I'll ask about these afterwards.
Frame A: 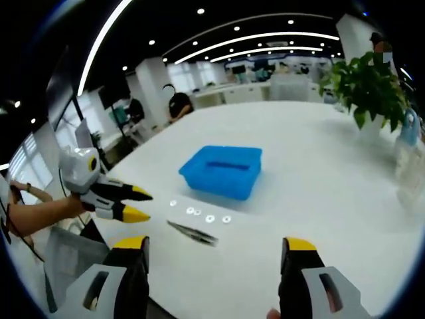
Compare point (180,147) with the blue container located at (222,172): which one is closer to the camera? The blue container located at (222,172) is closer to the camera.
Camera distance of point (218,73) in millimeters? Around 5185 mm.
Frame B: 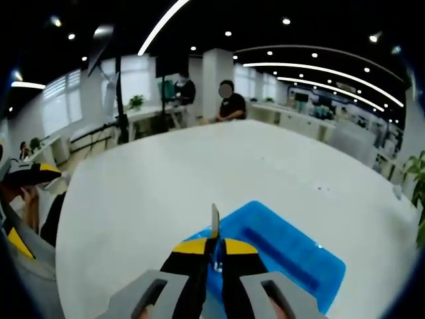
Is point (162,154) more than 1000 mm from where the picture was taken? no
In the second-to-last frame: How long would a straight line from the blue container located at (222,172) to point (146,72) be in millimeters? That's roughly 4050 mm.
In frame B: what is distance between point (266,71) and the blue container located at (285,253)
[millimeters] That's roughly 6199 mm.
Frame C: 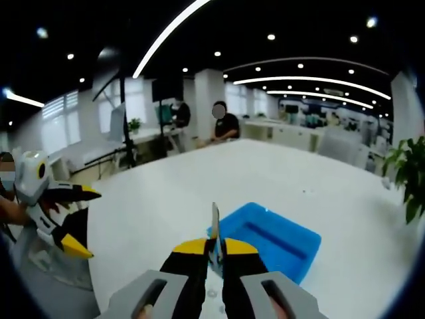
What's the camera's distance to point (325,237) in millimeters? 217 mm or so.
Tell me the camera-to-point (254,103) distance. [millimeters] I'd estimate 5179 mm.
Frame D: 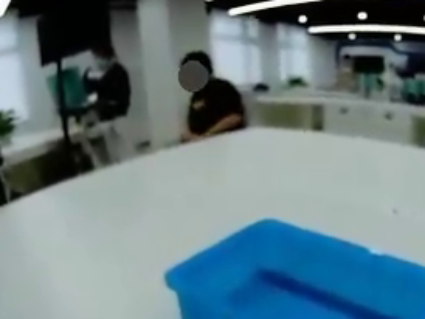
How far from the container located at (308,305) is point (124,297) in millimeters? 171 mm
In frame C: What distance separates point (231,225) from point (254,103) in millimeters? They're about 5897 mm apart.
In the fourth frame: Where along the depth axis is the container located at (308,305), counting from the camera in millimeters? The depth is 245 mm.
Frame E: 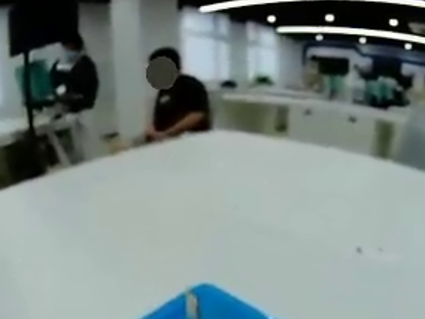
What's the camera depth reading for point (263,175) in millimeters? That's 667 mm.
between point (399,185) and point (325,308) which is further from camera Point (399,185), I'd say.
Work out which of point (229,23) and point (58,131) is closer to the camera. Closer: point (58,131)
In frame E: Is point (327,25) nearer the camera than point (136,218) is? no
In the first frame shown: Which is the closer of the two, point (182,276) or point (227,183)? Point (182,276) is the nearer one.
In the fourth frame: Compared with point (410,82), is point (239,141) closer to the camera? yes
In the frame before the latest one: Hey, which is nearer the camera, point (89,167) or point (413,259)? Point (413,259).
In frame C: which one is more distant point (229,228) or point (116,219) I think point (116,219).
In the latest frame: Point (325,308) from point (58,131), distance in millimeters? About 2214 mm, straight-line.
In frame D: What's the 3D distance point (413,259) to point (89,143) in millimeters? Straight line: 2245 mm.
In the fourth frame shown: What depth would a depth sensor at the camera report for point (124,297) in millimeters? That's 285 mm.
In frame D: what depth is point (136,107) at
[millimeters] 4484 mm or so.
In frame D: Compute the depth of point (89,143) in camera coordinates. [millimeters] I'd estimate 2242 mm.
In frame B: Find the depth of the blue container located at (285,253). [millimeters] Somewhere near 153 mm.
